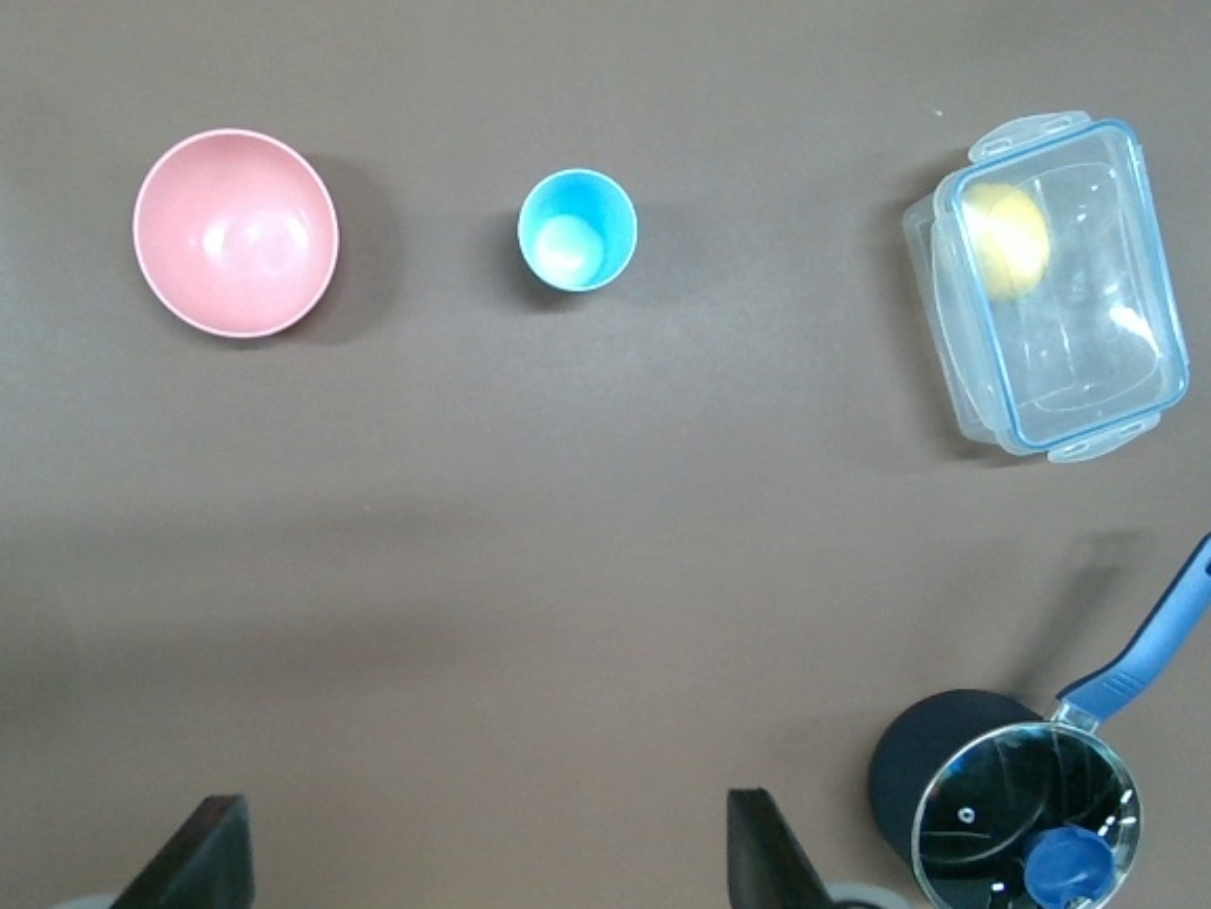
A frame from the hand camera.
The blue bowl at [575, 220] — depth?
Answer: 58.8 cm
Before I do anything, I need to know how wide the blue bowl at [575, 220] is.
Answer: 8.1 cm
